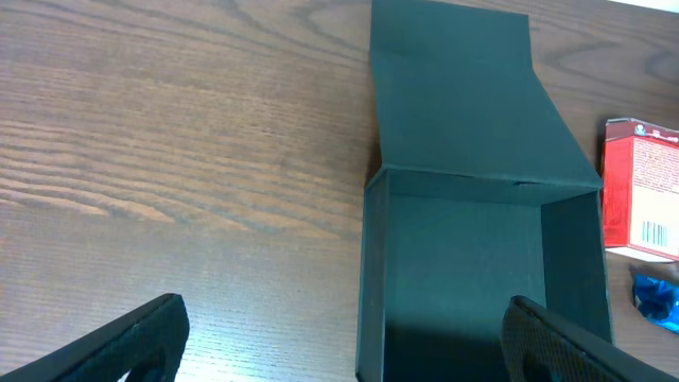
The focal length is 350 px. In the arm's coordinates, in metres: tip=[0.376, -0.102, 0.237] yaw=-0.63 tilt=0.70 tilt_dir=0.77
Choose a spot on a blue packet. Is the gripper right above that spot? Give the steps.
Blue packet: at (656, 293)
Where the gripper would land: (303, 284)
Gap right in the picture ≈ 0.355 m
Gap up in the picture ≈ -0.007 m
Picture right, in the arm's axes = (cos(yaw), sin(yaw)) = (cos(-0.63), sin(-0.63)) = (0.808, -0.589)
Picture up, in the arm's axes = (-sin(yaw), cos(yaw)) = (0.589, 0.808)
Move = gap right × picture right + gap up × picture up = 0.355 × (0.808, -0.589) + (-0.007) × (0.589, 0.808) = (0.283, -0.215) m
New position = tip + move = (0.376, -0.102) + (0.283, -0.215) = (0.659, -0.317) m
Distance to move = √(0.283² + (-0.215)²) = 0.355 m
Lined up (within 0.02 m)? 0.355 ≥ 0.02, so no
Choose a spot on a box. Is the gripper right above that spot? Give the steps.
Box: at (482, 221)
Where the gripper would land: (303, 284)
Gap right in the picture ≈ 0.186 m
Gap up in the picture ≈ 0.066 m
Picture right, in the arm's axes = (cos(yaw), sin(yaw)) = (cos(-0.63), sin(-0.63)) = (0.808, -0.589)
Picture up, in the arm's axes = (-sin(yaw), cos(yaw)) = (0.589, 0.808)
Move = gap right × picture right + gap up × picture up = 0.186 × (0.808, -0.589) + 0.066 × (0.589, 0.808) = (0.189, -0.056) m
New position = tip + move = (0.376, -0.102) + (0.189, -0.056) = (0.565, -0.158) m
Distance to move = √(0.189² + (-0.056)²) = 0.197 m
Lined up (within 0.02 m)? 0.197 ≥ 0.02, so no
